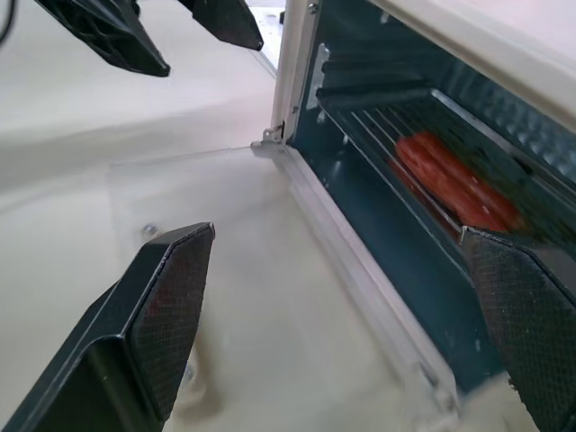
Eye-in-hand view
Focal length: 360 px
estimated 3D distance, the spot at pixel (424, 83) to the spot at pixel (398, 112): 5 cm
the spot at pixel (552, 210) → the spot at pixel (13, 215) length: 40 cm
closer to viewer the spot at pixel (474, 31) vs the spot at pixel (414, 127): the spot at pixel (474, 31)
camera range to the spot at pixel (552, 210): 25 cm
